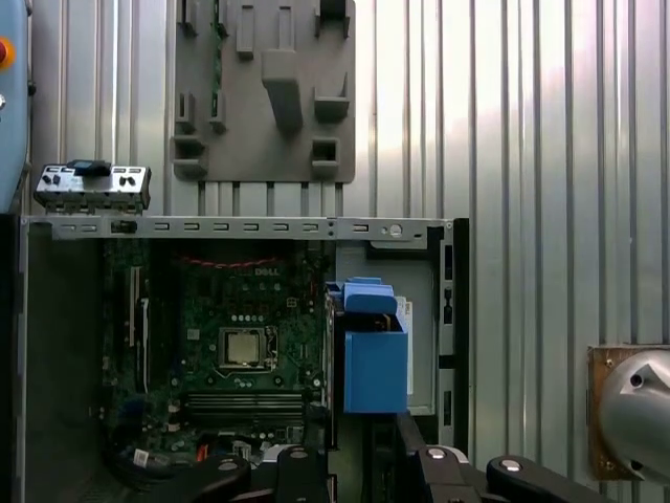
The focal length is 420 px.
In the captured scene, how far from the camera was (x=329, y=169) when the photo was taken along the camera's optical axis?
451 millimetres

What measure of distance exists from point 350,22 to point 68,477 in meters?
0.563

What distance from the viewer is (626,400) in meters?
0.449

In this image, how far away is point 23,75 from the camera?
42.9 cm

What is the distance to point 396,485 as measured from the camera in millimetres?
126

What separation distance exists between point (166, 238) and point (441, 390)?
0.236 meters

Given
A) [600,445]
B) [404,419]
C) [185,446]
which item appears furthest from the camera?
[600,445]

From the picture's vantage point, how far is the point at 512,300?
1.605 ft

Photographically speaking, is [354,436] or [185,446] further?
[185,446]

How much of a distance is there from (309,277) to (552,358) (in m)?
0.305

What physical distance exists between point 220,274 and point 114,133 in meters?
0.206

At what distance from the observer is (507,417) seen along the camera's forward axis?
0.487 meters

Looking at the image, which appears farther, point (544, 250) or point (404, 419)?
point (544, 250)

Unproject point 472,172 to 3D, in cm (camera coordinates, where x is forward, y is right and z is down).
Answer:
(48.9, 16.3, -10.0)

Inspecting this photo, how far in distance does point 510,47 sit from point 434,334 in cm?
38.0

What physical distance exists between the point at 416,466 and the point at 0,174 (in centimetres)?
50.7

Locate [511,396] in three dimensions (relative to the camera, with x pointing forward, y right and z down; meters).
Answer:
(0.488, 0.209, 0.166)

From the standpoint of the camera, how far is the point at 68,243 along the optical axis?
0.385 meters

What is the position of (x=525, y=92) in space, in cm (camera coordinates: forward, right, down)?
(49.3, 22.8, -19.7)

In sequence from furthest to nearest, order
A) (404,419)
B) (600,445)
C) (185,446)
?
(600,445), (185,446), (404,419)

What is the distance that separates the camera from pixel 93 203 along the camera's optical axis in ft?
1.144

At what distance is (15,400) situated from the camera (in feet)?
0.992

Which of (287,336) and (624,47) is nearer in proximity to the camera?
(287,336)
